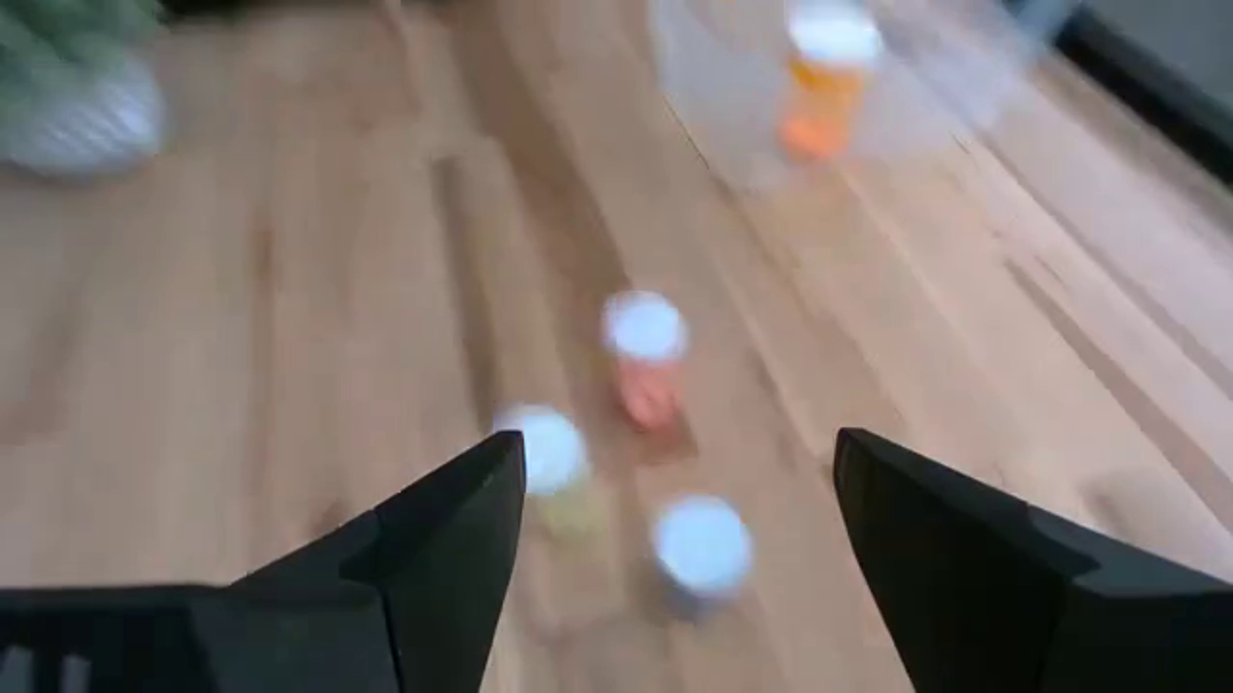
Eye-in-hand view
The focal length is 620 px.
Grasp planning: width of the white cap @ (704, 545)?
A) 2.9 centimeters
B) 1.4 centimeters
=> A)
